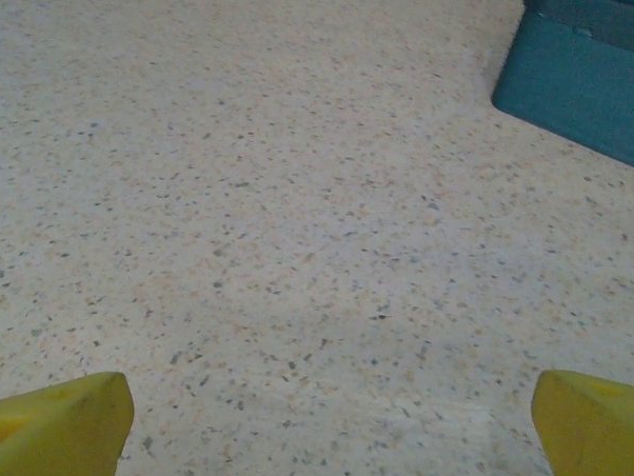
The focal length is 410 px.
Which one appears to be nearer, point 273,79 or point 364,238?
point 364,238

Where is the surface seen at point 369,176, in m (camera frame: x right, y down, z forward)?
(0.028, -0.034, 0.225)

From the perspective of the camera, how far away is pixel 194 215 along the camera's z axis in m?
0.211

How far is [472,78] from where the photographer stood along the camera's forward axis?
0.906 ft

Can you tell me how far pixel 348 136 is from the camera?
243 mm

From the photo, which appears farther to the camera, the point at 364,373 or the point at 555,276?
the point at 555,276

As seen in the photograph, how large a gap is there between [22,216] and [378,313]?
186 millimetres

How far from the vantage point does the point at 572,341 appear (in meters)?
0.169

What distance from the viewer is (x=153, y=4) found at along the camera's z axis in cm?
34.1

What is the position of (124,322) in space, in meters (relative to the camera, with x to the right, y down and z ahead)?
(-0.082, 0.036, 0.177)

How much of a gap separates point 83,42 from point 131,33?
34mm

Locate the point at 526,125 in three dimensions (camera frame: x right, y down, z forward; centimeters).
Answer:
(12.7, -6.8, 24.8)

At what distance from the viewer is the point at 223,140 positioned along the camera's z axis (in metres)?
0.243

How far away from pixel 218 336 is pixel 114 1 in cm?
32.1

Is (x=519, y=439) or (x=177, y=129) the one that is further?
(x=177, y=129)

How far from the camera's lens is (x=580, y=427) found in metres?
0.076

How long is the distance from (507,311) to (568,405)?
0.103m

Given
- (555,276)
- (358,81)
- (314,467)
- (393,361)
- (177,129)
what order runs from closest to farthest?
(314,467) → (393,361) → (555,276) → (177,129) → (358,81)

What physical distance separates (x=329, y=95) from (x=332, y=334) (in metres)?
0.163

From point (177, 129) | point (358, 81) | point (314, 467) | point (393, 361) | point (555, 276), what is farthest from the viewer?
point (358, 81)

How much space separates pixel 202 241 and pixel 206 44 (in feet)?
0.590

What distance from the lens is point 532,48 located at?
223 millimetres

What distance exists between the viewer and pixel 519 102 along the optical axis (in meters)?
0.245
